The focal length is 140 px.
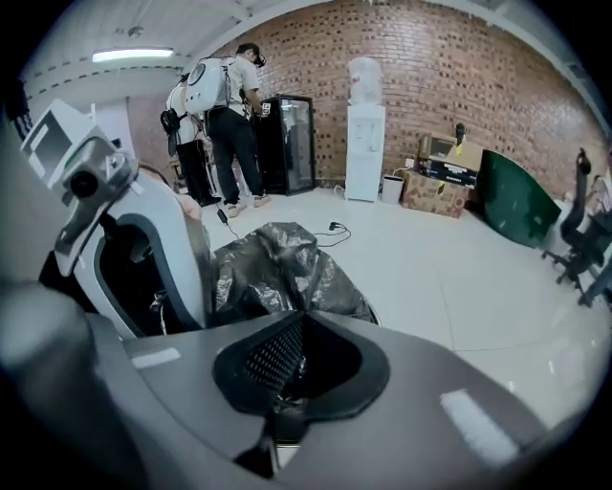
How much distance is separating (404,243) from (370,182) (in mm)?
718

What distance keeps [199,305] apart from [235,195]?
136.7cm

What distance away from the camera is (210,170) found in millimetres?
1698

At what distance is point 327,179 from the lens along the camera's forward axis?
1759 mm

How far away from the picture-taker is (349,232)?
89.6 centimetres

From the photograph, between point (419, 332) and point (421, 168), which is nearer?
point (419, 332)

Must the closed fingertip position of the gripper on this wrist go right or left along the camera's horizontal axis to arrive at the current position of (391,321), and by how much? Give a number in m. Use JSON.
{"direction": "right", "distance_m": 0.305}

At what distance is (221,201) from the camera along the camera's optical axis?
5.328ft

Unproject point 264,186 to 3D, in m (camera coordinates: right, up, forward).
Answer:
(-0.536, 0.677, 1.723)

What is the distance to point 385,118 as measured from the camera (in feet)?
3.719

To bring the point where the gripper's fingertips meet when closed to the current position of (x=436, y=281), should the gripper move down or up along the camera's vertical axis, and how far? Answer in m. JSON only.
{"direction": "down", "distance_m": 0.144}

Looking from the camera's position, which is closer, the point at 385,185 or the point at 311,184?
the point at 385,185

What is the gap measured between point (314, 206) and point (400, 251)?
2.722 ft

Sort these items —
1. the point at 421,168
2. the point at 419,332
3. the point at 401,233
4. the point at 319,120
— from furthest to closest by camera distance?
the point at 319,120 > the point at 421,168 > the point at 401,233 > the point at 419,332

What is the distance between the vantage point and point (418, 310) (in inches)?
17.07

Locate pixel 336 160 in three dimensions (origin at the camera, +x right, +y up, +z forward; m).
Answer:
(0.355, 0.959, 1.596)

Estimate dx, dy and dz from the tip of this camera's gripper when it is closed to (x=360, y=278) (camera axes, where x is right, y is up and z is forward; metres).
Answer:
(0.244, -0.119, 0.489)

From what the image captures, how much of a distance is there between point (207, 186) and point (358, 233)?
1849 millimetres

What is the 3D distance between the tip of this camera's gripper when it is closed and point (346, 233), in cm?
83.6

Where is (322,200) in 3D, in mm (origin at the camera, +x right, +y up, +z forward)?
(162, 396, 1424)

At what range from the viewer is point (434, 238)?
787 mm

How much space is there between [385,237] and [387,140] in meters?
1.210

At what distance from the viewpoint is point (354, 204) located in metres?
1.306

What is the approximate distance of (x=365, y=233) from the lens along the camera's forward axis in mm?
891

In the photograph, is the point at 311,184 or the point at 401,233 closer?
the point at 401,233

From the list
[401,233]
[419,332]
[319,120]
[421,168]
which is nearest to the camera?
[419,332]

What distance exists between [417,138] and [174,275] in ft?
6.434
